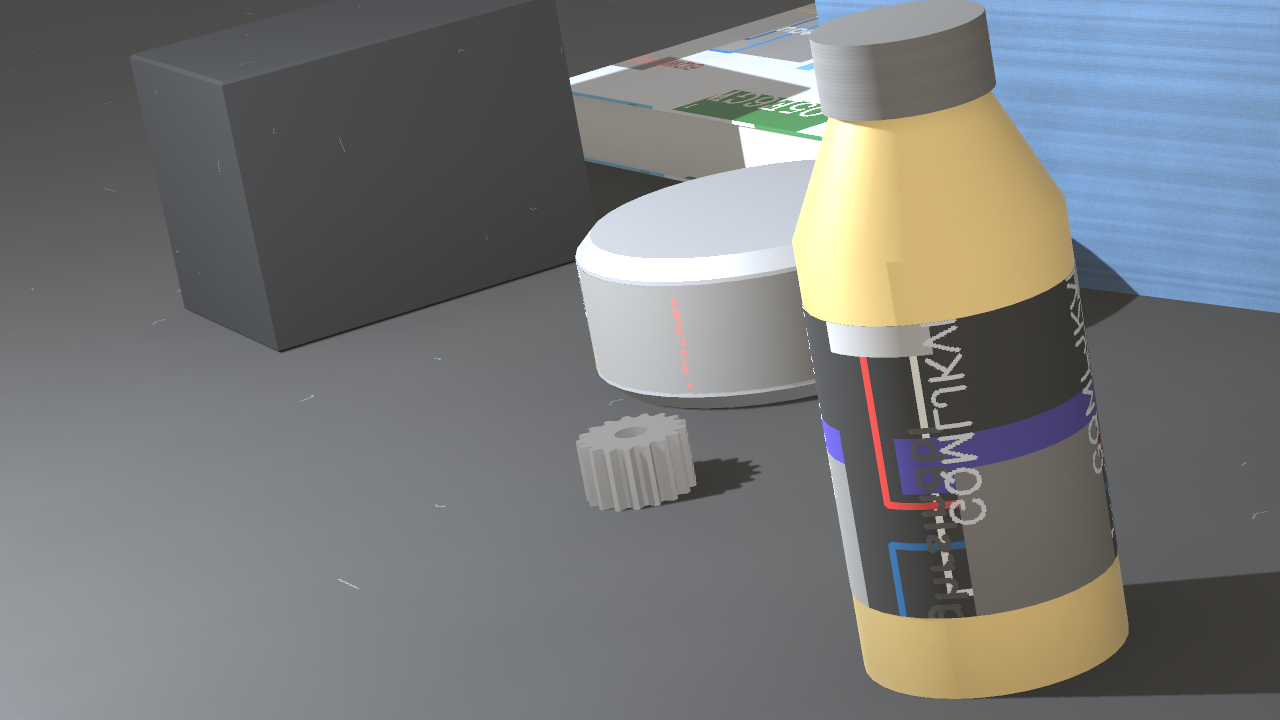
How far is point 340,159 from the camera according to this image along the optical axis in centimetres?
91.9

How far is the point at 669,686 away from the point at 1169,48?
22.4 centimetres

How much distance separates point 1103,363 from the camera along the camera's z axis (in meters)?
0.795

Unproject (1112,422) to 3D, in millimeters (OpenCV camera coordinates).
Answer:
(98, 13, 756)

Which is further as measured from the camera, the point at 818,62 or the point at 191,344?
the point at 191,344

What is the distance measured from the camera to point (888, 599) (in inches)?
24.86

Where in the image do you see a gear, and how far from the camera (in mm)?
(636, 462), 755 mm

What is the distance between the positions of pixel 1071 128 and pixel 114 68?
57.6 cm

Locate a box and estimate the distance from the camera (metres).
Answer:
(364, 161), 0.922 metres

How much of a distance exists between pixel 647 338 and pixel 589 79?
26.8 centimetres

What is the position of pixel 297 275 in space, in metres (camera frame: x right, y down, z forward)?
(-0.086, -0.021, 0.919)

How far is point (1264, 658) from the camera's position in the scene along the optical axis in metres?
0.623

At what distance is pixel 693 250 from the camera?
31.83 inches

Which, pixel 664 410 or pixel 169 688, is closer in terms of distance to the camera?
pixel 169 688

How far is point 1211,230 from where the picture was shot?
81.4 cm

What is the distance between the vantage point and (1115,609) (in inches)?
25.10

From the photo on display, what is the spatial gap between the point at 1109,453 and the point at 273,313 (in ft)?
0.856

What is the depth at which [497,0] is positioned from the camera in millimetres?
940

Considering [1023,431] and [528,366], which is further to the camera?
[528,366]
